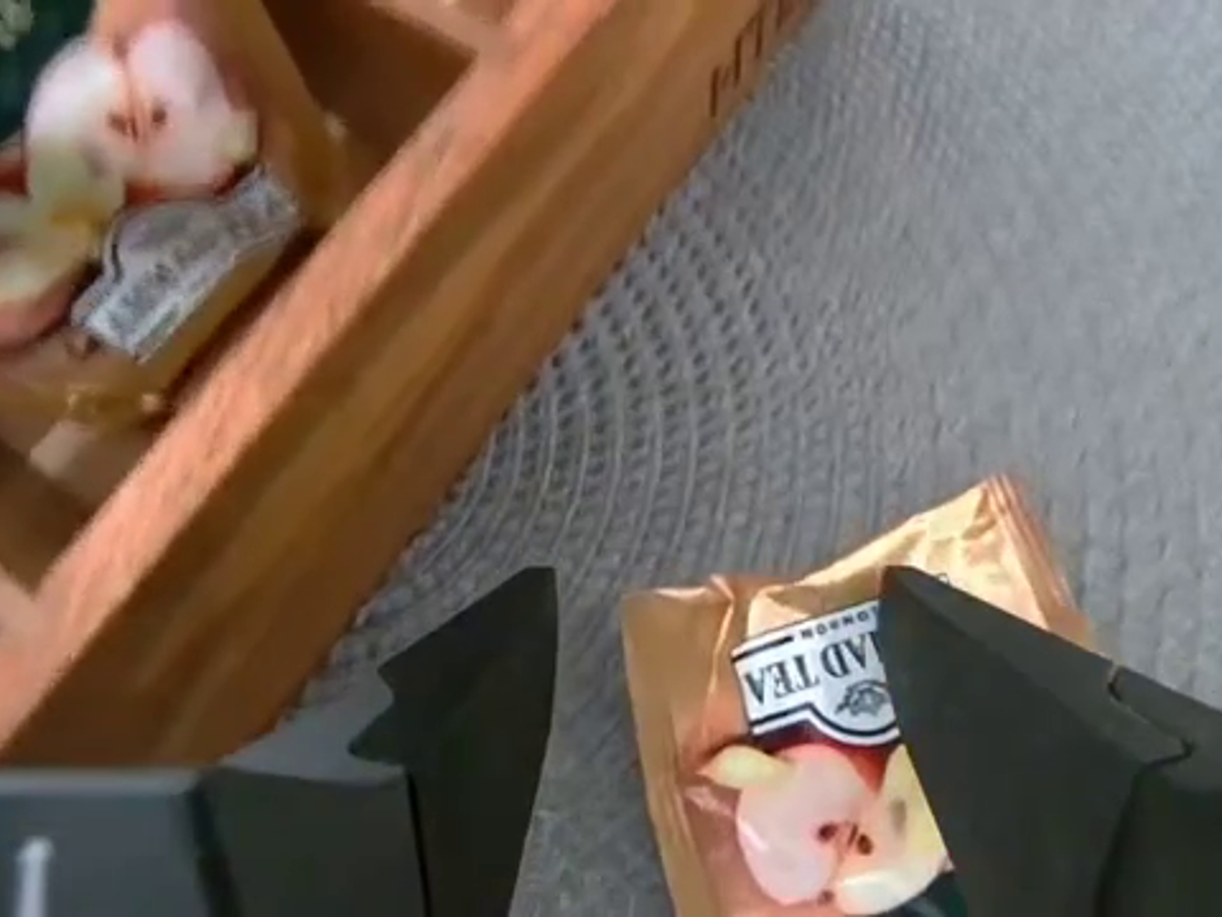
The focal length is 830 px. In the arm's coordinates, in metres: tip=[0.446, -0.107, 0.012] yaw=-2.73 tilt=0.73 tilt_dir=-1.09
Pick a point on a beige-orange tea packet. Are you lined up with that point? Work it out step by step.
Beige-orange tea packet: at (833, 742)
Where the gripper would land, going straight down: (723, 623)
Error right in the picture ≈ 0.014 m
Error up in the picture ≈ -0.016 m
Picture right, in the arm's axes = (cos(yaw), sin(yaw)) = (cos(-2.73), sin(-2.73)) = (-0.916, -0.400)
Picture up, in the arm's axes = (-sin(yaw), cos(yaw)) = (0.400, -0.916)
Move = error right × picture right + error up × picture up = 0.014 × (-0.916, -0.400) + (-0.016) × (0.400, -0.916) = (-0.019, 0.009) m
Goal = tip + move = (0.446, -0.107) + (-0.019, 0.009) = (0.427, -0.098) m
Length of the move = √((-0.019)² + 0.009²) = 0.021 m
Lined up (within 0.02 m)? 0.021 ≥ 0.02, so no
